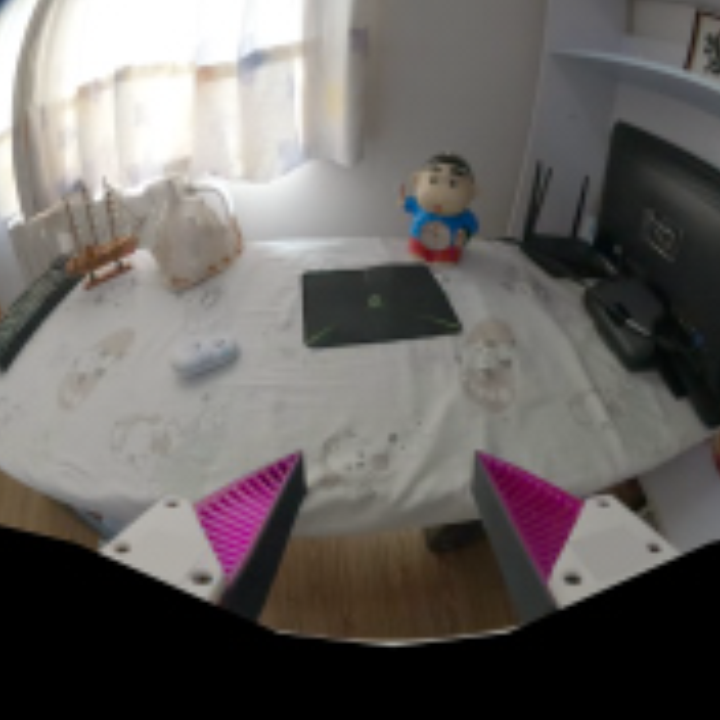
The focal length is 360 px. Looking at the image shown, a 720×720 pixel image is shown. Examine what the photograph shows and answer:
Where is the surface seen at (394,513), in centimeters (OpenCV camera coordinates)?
(3.5, 17.1, 36.9)

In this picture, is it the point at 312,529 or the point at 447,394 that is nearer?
the point at 312,529

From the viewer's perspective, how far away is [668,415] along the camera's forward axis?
1.432 ft

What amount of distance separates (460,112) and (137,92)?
2.831 ft

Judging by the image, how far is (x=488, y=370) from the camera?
50.9 centimetres

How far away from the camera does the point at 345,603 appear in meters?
0.918

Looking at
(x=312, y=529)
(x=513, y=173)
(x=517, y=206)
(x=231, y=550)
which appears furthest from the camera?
(x=517, y=206)

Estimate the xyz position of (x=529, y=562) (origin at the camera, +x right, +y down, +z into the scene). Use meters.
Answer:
(0.043, 0.056, 0.077)

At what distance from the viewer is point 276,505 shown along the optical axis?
11.5 centimetres

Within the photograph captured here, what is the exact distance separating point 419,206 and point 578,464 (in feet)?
1.795

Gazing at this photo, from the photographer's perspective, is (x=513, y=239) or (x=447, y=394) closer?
(x=447, y=394)

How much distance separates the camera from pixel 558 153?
77.9 centimetres

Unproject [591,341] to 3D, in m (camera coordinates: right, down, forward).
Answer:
(0.422, -0.024, 0.560)

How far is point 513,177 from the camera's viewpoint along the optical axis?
0.867 m

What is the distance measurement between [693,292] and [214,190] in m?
1.093

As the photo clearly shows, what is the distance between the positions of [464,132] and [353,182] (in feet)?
1.089

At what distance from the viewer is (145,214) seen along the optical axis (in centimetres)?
63.2

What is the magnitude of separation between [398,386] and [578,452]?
0.268 m

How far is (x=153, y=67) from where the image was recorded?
0.541 m

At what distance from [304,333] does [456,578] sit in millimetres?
953

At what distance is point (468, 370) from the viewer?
0.508m

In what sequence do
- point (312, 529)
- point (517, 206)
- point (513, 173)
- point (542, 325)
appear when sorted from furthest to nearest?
point (517, 206)
point (513, 173)
point (542, 325)
point (312, 529)

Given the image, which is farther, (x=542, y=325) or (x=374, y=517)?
(x=542, y=325)
